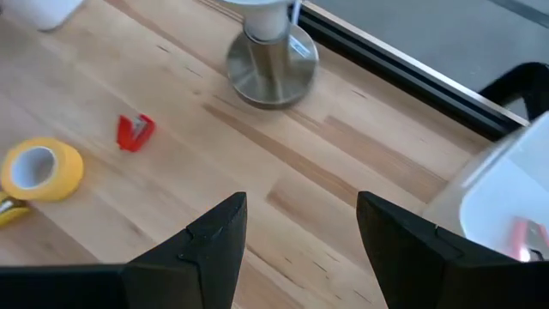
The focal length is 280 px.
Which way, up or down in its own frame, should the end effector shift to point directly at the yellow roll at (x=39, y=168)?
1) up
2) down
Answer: 2
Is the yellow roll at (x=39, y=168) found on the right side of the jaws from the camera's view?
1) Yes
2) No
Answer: 2
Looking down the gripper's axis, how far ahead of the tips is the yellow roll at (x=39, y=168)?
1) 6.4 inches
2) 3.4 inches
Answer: 1
